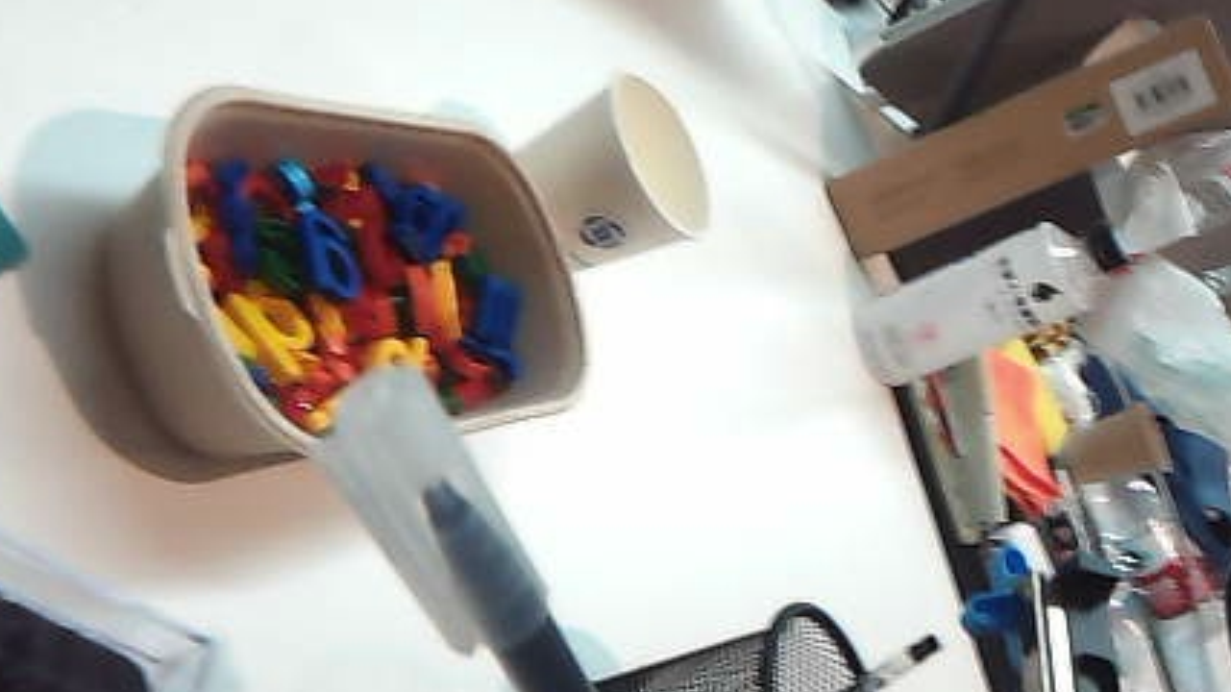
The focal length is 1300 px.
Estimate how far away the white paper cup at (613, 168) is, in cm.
50.8
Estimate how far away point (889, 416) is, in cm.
92.7
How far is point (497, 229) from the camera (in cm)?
50.2
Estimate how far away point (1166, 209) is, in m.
1.434
